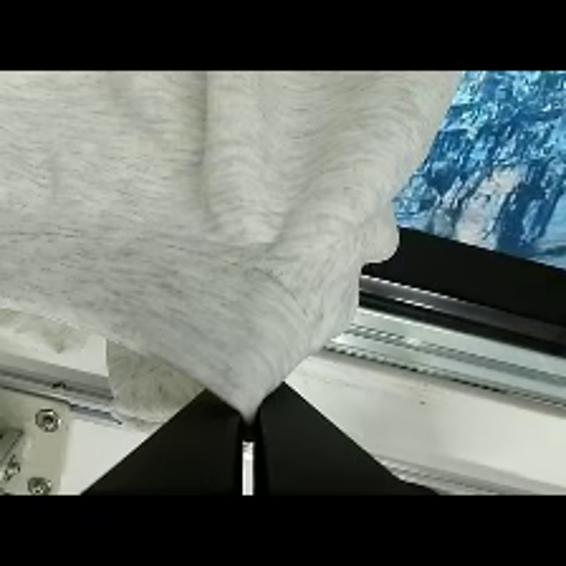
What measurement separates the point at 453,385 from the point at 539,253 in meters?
0.114

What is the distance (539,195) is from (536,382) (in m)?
0.143

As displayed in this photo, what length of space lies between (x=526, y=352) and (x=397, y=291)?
0.351 feet

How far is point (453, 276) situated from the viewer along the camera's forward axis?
0.408 metres

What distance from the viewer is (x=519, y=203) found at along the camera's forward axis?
0.381m

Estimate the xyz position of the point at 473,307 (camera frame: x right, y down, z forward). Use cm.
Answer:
(16.4, -0.5, 41.5)

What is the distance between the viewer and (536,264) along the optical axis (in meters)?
0.399

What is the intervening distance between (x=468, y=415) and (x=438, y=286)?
0.112m

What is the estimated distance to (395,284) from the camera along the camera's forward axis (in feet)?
1.355

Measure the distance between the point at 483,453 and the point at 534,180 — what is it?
216 mm

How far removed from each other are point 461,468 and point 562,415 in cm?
8.6

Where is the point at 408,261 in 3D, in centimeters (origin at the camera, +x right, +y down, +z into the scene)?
(11.4, -3.7, 40.6)

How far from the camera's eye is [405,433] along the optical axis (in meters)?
0.461

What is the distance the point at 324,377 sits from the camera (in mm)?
446

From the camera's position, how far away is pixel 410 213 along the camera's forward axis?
390 millimetres

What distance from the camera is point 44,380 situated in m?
0.454

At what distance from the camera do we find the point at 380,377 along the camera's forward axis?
0.443m

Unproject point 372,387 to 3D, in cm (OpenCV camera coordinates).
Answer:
(9.8, 5.7, 44.7)
